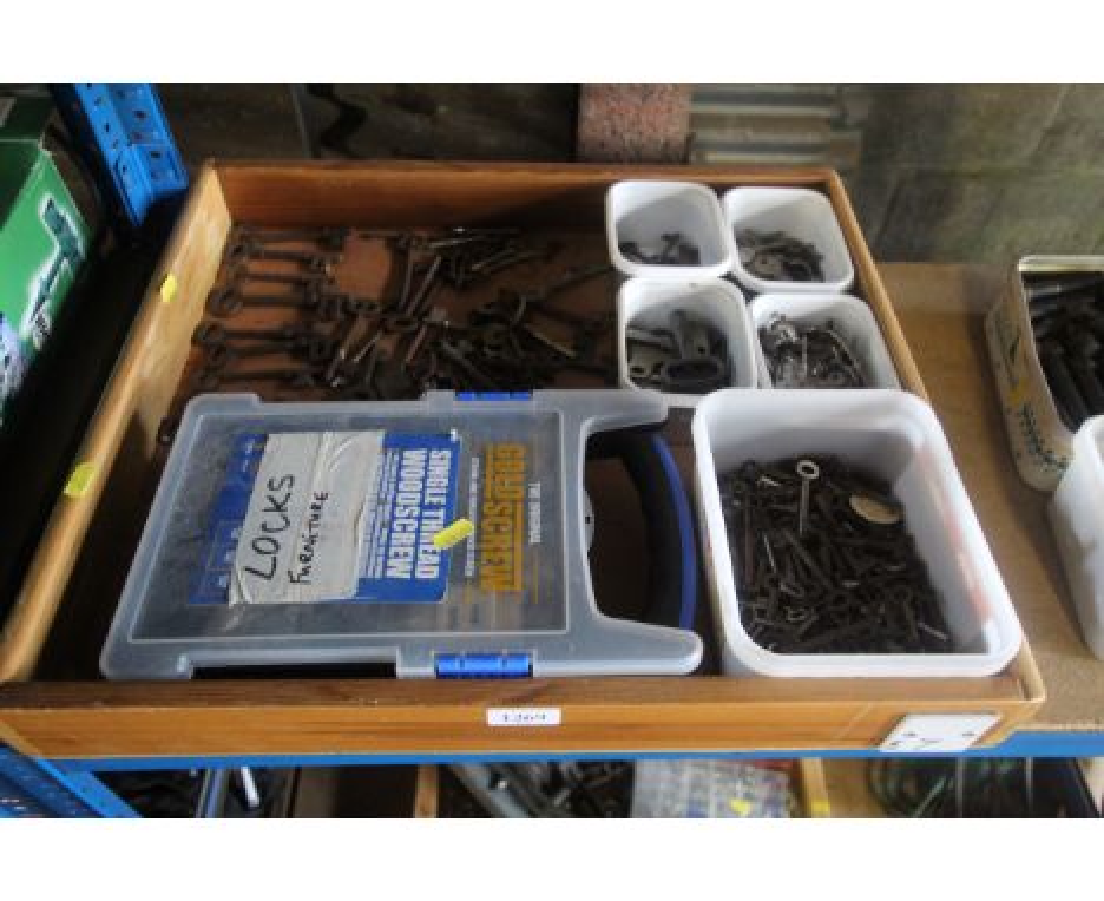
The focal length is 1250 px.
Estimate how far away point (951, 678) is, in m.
0.685
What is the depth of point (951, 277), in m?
1.007
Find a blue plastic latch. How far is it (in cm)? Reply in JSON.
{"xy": [484, 666], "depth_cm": 68.1}
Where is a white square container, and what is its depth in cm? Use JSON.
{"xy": [914, 482], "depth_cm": 79.4}
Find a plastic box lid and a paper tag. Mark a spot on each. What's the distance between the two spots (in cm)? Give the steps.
Plastic box lid: pixel (395, 586), depth: about 70.9 cm
Paper tag: pixel (305, 517), depth: about 73.6 cm
Gap across the image: about 6.7 cm
Depth gap = 73.6 - 70.9 = 2.7 cm
Straight-line distance = sqrt(gap across the image^2 + depth gap^2) = sqrt(6.7^2 + 2.7^2) = 7.2 cm
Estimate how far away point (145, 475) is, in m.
0.812
